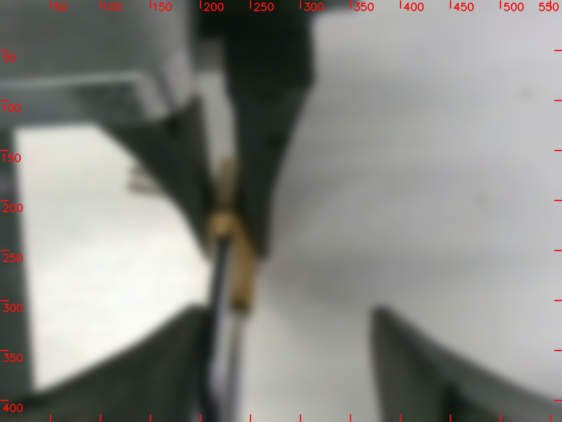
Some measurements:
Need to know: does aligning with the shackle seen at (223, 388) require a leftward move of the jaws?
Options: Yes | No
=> Yes
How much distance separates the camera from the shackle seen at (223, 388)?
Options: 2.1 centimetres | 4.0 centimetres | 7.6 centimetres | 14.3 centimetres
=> 14.3 centimetres
